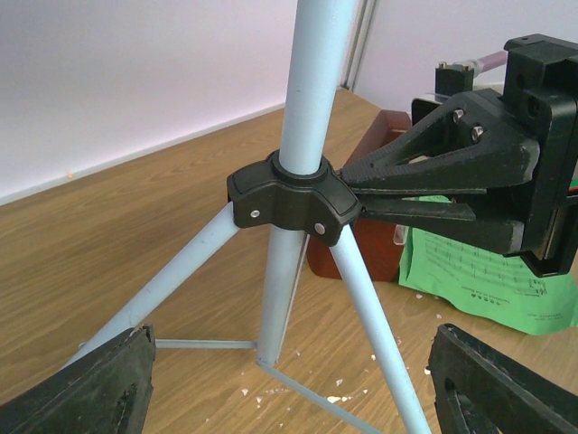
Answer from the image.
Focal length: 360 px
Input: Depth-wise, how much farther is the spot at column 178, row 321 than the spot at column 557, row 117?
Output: 247 mm
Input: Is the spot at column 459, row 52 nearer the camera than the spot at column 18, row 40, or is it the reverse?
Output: the spot at column 18, row 40
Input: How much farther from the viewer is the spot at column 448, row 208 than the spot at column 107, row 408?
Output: 90 mm
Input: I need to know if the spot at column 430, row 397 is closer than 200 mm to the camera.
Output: nope
